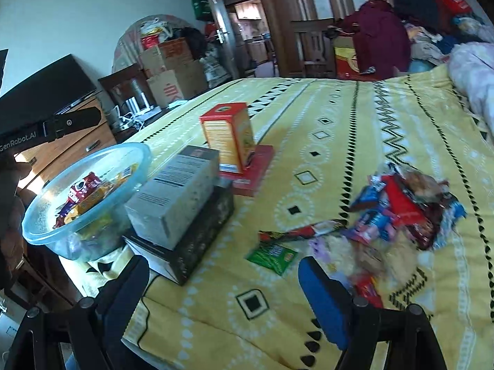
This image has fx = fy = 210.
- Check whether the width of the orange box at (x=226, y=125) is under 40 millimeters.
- No.
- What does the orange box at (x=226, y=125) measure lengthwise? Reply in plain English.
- Taking its longest dimension, the orange box at (x=226, y=125) measures about 153 millimeters.
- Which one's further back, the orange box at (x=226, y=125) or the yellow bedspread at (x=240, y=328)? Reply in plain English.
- Between the orange box at (x=226, y=125) and the yellow bedspread, the greater distance from the camera belongs to the orange box.
